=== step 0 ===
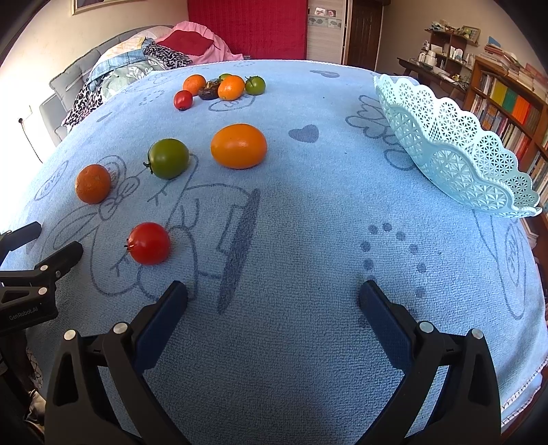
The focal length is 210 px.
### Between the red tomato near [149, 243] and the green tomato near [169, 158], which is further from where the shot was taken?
green tomato

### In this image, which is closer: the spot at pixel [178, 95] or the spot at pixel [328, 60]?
spot at pixel [178, 95]

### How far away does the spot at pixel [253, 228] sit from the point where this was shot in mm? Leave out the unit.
136

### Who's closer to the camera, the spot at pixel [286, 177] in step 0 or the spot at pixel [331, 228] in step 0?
spot at pixel [331, 228] in step 0

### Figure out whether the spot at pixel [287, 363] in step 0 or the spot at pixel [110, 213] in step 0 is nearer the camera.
spot at pixel [287, 363] in step 0

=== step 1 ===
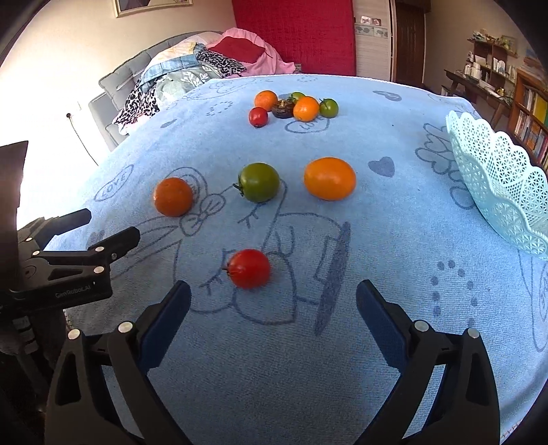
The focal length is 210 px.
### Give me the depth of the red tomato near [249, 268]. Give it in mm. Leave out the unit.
130

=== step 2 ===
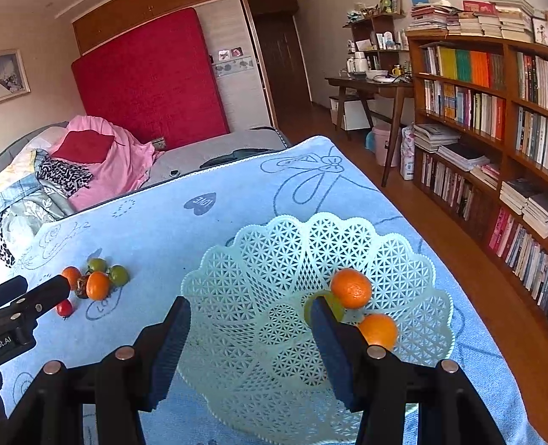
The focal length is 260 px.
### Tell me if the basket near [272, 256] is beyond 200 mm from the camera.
yes

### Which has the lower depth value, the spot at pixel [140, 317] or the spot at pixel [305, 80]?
spot at pixel [140, 317]

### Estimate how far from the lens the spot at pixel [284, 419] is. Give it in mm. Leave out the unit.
137

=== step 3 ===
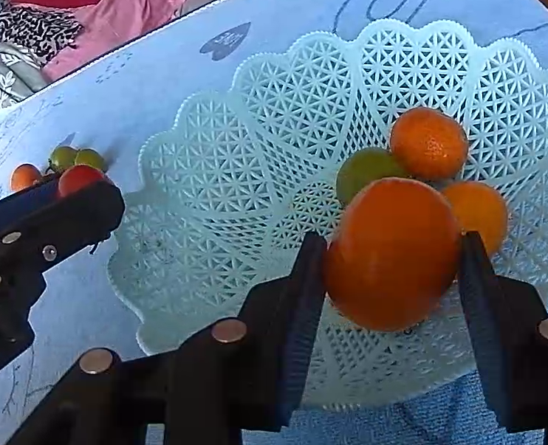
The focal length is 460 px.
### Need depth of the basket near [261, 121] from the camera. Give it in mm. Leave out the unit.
271

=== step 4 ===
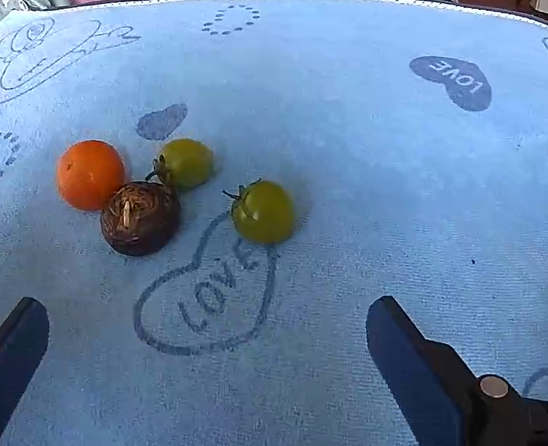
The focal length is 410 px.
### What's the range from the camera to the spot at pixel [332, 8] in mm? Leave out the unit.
374

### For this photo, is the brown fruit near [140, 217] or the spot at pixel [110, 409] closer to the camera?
spot at pixel [110, 409]

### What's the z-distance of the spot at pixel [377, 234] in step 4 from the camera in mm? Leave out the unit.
201

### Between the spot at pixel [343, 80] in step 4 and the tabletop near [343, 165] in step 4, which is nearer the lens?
tabletop near [343, 165] in step 4

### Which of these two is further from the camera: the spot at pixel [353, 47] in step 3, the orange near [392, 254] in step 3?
spot at pixel [353, 47] in step 3

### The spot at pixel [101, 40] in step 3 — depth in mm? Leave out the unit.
1452

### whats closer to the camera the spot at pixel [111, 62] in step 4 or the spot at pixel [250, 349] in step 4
spot at pixel [250, 349] in step 4

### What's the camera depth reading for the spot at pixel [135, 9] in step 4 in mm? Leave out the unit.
391

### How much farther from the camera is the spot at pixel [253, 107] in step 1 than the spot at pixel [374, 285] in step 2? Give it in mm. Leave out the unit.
96

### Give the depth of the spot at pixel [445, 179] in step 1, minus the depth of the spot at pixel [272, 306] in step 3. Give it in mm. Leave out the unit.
78

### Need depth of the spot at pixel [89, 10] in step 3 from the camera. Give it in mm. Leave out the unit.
1520

